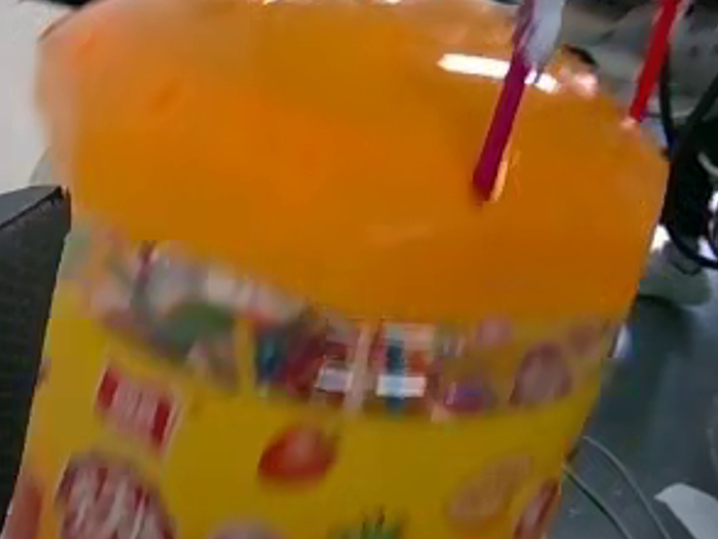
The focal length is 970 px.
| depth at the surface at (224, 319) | 157 millimetres |
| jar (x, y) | (339, 361) |
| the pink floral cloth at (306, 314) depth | pink floral cloth not found |
